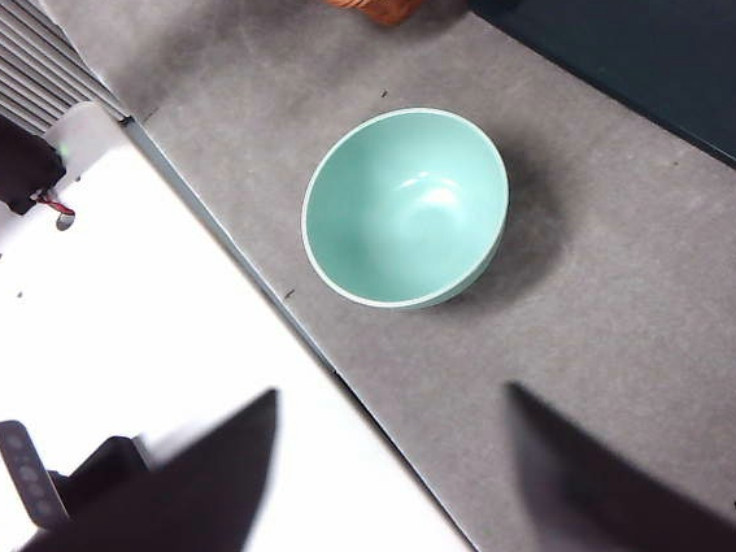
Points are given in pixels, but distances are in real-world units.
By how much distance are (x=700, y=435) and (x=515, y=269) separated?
12.6cm

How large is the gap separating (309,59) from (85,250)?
0.766 feet

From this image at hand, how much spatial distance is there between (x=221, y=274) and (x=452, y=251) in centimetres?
17.0

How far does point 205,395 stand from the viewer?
39.4 cm

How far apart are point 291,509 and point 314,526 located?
0.058ft

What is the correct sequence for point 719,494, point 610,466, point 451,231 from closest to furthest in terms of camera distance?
point 610,466
point 719,494
point 451,231

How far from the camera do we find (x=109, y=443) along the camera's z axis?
1.291ft

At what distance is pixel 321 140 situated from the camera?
0.428m

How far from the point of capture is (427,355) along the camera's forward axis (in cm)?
34.9

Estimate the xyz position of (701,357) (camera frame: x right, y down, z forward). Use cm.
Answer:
(16.9, 4.2, 29.4)

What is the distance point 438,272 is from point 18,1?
1086 millimetres

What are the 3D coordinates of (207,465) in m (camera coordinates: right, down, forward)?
(-0.024, 0.028, 0.089)

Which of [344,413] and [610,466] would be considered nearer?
[610,466]

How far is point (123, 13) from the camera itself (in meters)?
0.560

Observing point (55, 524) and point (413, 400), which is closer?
point (55, 524)

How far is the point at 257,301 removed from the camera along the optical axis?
403 mm

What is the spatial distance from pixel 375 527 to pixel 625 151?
26.0cm

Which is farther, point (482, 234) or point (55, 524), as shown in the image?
point (482, 234)

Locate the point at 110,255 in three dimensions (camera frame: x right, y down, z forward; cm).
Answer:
(-19.9, -1.6, 46.4)

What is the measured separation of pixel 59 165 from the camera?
1.675 ft

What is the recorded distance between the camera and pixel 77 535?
2.88 inches

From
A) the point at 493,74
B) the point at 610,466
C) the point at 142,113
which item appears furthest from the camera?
the point at 142,113

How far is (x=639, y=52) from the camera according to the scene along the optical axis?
0.352 m
